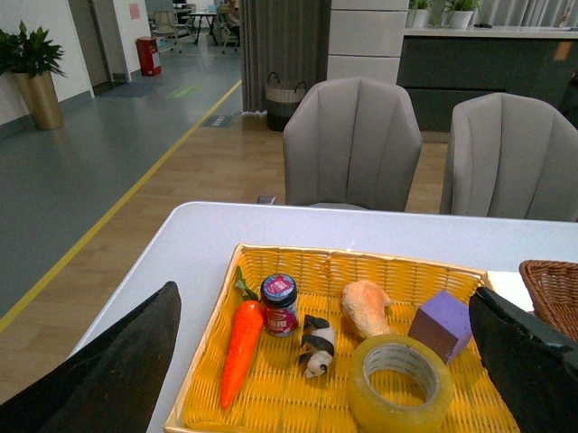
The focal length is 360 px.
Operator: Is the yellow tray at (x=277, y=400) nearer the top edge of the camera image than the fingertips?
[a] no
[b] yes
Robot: [a] no
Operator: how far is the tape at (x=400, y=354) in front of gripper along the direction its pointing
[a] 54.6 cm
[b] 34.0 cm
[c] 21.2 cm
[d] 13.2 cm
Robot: [c] 21.2 cm
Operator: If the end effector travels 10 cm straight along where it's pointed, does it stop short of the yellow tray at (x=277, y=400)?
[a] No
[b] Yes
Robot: [b] Yes
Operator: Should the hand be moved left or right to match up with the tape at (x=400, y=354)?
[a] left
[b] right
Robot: [b] right
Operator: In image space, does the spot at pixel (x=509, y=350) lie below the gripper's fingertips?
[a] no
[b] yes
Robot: [b] yes
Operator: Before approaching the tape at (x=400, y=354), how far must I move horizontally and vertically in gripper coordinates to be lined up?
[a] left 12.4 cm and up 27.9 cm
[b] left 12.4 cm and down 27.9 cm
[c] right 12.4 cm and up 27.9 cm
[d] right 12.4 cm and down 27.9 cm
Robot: [d] right 12.4 cm and down 27.9 cm
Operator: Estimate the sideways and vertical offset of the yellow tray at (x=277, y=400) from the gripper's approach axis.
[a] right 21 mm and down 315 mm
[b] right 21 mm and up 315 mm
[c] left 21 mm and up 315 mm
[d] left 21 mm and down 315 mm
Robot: [d] left 21 mm and down 315 mm
